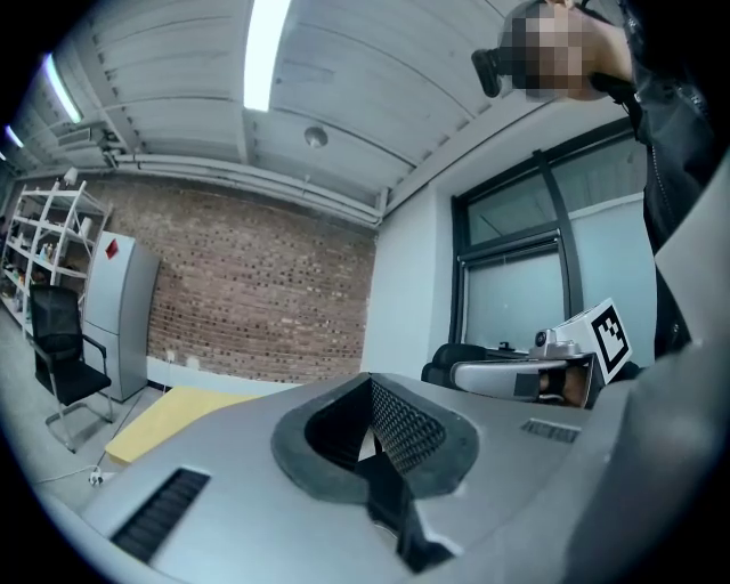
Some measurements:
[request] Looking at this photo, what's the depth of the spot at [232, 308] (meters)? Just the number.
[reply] 1.564
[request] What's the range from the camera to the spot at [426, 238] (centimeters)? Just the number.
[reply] 152.4
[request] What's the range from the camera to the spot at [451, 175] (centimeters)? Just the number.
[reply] 133.9
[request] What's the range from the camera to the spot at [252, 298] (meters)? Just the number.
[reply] 1.677
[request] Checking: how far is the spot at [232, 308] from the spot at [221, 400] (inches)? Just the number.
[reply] 50.9
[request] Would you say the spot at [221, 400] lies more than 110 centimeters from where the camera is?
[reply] no
